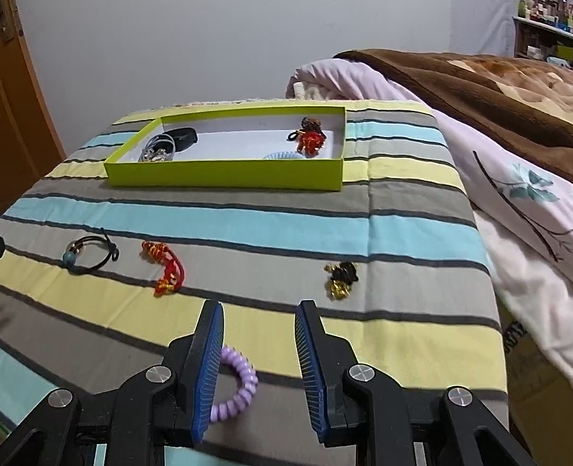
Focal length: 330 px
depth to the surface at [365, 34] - 135.8 centimetres
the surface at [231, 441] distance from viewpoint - 14.6 centimetres
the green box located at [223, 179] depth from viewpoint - 32.6 centimetres
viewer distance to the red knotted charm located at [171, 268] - 24.6 centimetres
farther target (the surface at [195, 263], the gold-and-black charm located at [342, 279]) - the surface at [195, 263]
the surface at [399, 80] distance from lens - 63.0 centimetres
